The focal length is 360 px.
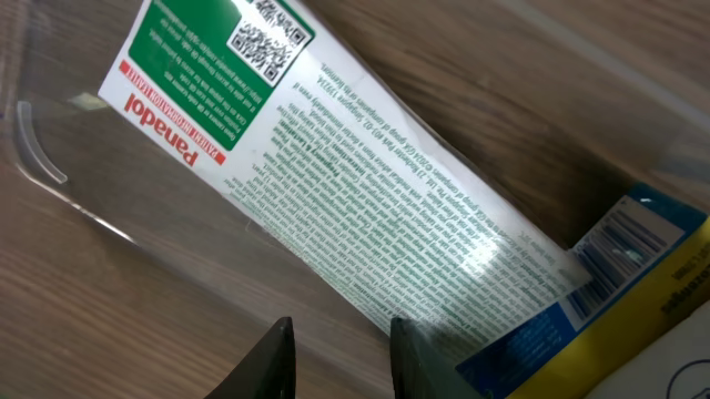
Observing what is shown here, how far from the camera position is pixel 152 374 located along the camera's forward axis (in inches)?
6.40

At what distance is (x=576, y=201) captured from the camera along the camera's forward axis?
0.346 ft

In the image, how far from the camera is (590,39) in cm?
9.2

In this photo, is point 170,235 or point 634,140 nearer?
point 634,140

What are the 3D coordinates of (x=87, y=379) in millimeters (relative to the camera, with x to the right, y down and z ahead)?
(-128, 88, 172)

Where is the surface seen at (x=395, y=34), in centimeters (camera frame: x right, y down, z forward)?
(1.2, -4.5, 9.9)

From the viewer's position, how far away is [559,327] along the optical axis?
0.088 meters

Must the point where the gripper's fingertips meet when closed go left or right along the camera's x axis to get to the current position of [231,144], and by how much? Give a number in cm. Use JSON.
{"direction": "left", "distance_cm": 2.8}

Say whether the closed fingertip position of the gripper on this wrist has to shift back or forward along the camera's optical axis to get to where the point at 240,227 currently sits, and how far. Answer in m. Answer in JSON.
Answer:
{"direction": "forward", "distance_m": 0.033}

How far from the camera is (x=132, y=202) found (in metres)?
0.132

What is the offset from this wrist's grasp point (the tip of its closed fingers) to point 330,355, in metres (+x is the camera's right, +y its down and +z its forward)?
(-0.008, 0.027, 0.045)

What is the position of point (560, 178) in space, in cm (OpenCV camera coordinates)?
(6.1, -0.6, 10.4)

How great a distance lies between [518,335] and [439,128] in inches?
2.39

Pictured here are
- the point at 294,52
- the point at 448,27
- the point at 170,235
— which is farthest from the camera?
the point at 170,235

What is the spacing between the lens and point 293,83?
0.075 meters

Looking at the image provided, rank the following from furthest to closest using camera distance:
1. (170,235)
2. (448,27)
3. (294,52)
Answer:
(170,235)
(448,27)
(294,52)

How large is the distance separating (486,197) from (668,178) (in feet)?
0.205

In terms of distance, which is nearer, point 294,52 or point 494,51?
point 294,52

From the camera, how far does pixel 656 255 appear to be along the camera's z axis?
7.8 cm

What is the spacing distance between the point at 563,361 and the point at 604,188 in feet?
0.166

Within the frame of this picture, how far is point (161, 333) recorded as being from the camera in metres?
0.153

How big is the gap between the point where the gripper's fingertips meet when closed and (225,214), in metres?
0.062

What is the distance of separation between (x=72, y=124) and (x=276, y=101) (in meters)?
0.095

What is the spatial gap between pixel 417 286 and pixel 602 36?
0.080m

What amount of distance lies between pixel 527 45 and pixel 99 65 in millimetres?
131

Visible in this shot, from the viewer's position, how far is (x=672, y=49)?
9.0cm

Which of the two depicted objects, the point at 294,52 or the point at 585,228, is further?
the point at 585,228
